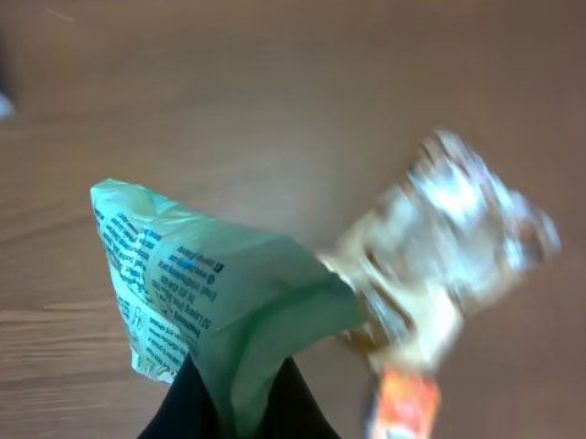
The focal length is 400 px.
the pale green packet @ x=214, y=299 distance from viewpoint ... 7.5 centimeters
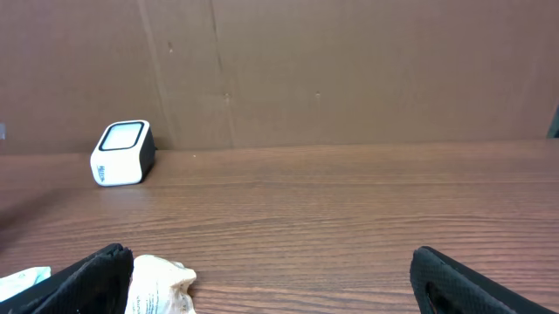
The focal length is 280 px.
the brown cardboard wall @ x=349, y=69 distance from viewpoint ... 55.1 centimeters
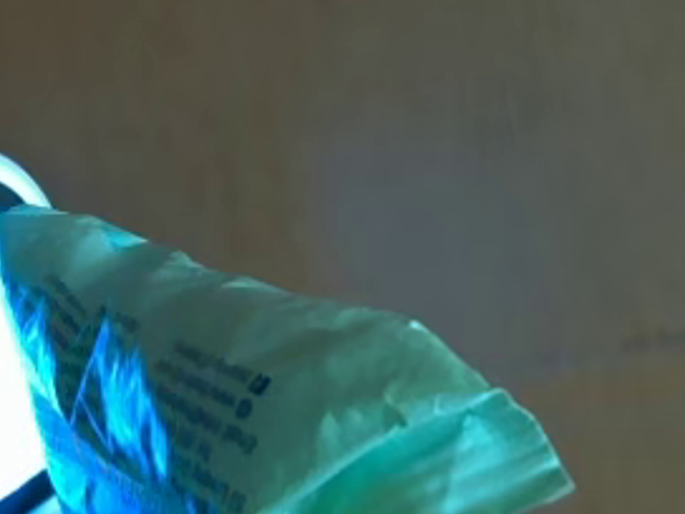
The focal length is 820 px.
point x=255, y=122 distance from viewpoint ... 23.9 centimeters
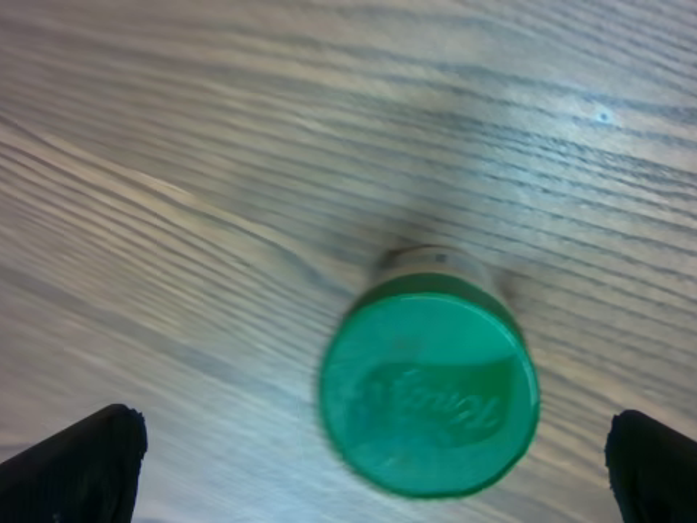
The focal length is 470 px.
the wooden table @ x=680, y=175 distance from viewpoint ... 18.4 centimeters
